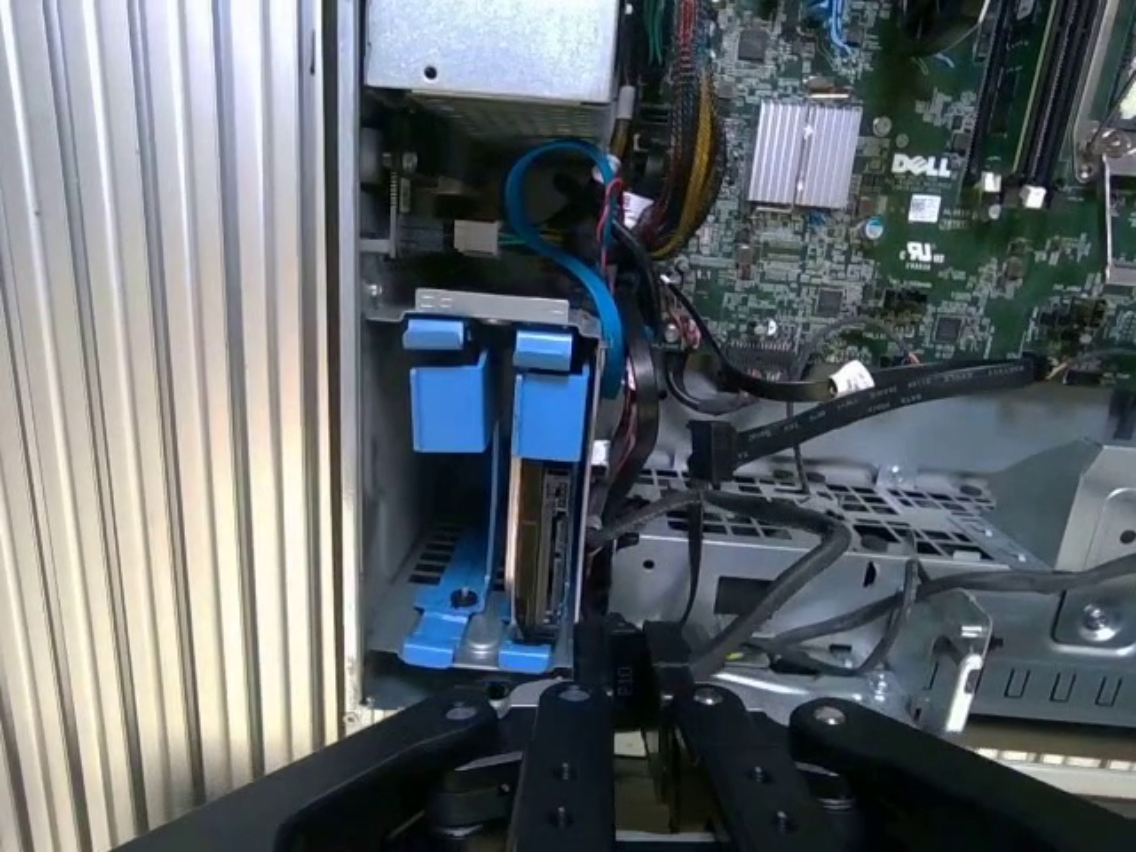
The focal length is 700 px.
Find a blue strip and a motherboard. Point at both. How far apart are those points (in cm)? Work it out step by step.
Blue strip: pixel (542, 350), depth ≈ 19.7 cm
Motherboard: pixel (984, 258), depth ≈ 31.9 cm
Offset across the image ≈ 20.6 cm
Depth offset = 31.9 - 19.7 = 12.2 cm
Straight-line distance = sqrt(offset across the image^2 + depth offset^2) = sqrt(20.6^2 + 12.2^2) = 23.9 cm
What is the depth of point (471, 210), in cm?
25.5
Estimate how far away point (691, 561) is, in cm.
27.8
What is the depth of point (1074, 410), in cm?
34.7
